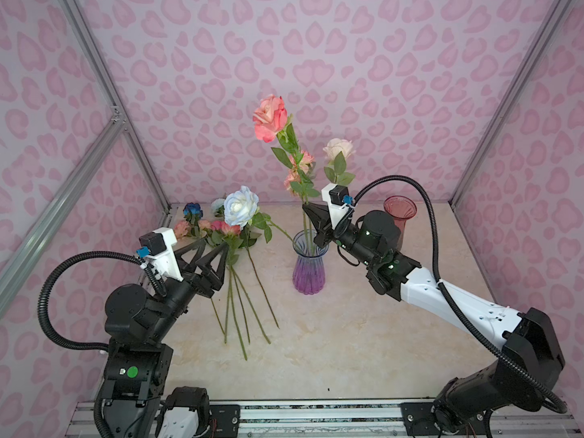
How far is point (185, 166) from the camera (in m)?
1.130
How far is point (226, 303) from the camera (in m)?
0.960
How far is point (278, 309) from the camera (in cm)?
95.0
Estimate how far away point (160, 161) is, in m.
1.109
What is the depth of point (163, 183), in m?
1.192
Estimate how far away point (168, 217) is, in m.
1.228
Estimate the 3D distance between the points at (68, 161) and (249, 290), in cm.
60.6
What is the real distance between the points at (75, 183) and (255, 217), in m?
0.468
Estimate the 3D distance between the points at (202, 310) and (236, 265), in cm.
19.1
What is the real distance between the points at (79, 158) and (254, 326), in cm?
66.5
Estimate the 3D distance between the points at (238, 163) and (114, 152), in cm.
39.8
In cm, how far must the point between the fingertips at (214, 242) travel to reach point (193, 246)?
4.2
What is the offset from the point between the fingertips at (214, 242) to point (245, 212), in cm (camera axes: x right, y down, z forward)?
5.8, -5.9, 1.5
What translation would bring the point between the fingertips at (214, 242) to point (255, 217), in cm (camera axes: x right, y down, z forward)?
7.5, -5.1, 4.5
